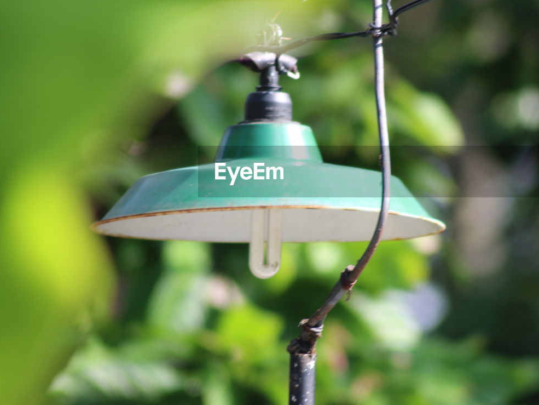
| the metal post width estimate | 2.3 centimetres |
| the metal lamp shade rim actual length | 37.2 centimetres |
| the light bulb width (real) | 3.2 centimetres |
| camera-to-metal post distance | 101.0 centimetres |
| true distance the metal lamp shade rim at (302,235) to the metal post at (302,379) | 24.9 centimetres |
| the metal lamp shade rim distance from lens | 122.9 centimetres |
